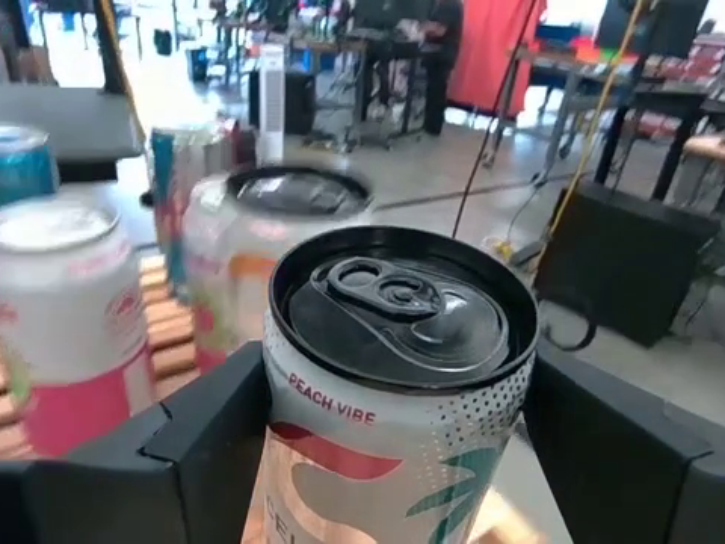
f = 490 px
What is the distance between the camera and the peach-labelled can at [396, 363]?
About 0.09 m.
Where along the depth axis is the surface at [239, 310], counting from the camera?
About 0.18 m.
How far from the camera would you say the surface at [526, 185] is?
About 4.04 m.
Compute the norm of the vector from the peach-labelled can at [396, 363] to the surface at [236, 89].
About 5.30 m.
